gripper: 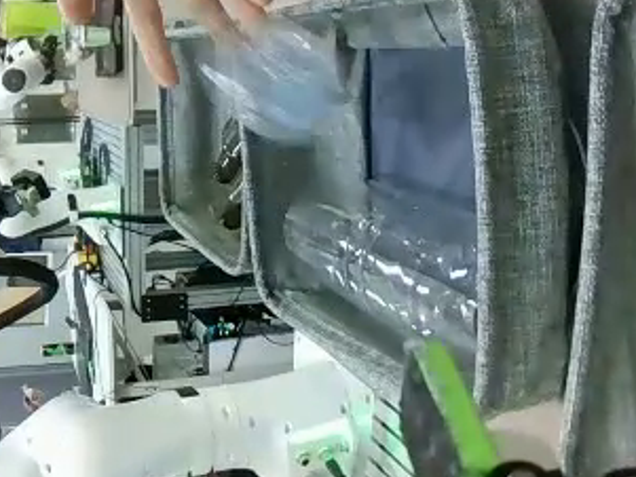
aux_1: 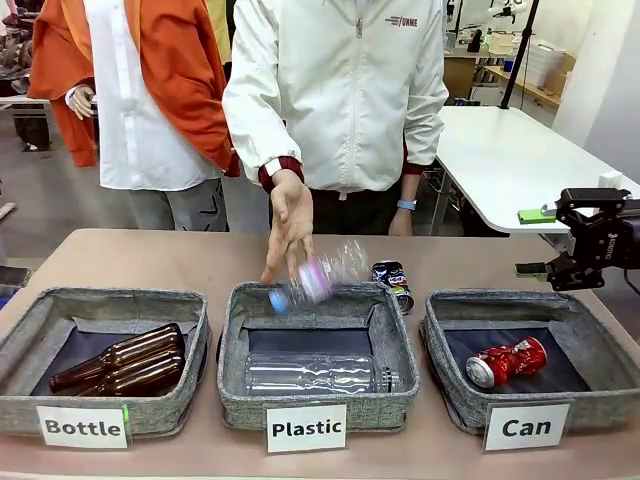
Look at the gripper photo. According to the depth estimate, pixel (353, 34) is 56.6 centimeters from the camera.
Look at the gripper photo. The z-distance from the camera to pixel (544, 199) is 34.6 centimeters.
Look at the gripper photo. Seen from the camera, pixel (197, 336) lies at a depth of 227.6 centimeters.
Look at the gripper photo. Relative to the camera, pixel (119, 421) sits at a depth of 85.0 centimeters.
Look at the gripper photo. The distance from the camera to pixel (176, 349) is 228.3 centimeters.
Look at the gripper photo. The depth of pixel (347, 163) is 59.7 centimeters.
